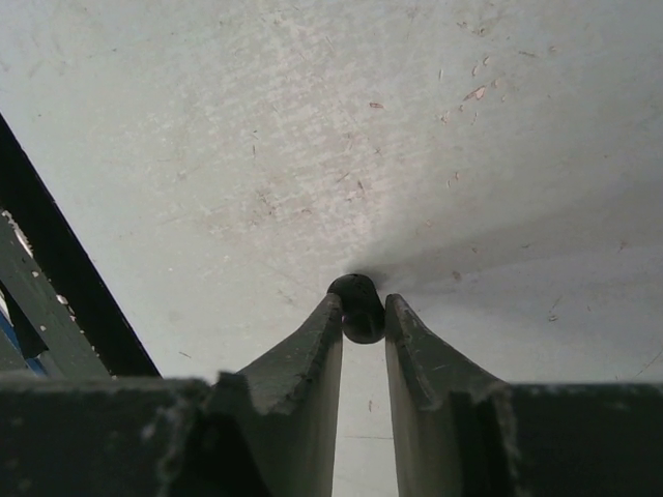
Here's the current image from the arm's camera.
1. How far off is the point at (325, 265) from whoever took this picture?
around 165 mm
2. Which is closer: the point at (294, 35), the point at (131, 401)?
the point at (131, 401)
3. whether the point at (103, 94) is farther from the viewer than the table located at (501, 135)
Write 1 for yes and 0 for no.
1
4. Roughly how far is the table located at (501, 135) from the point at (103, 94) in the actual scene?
around 143 mm
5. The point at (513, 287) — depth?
around 139 mm
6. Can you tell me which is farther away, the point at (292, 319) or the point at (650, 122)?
the point at (292, 319)
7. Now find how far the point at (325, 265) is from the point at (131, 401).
around 131 mm
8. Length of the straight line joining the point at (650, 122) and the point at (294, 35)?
around 100 mm
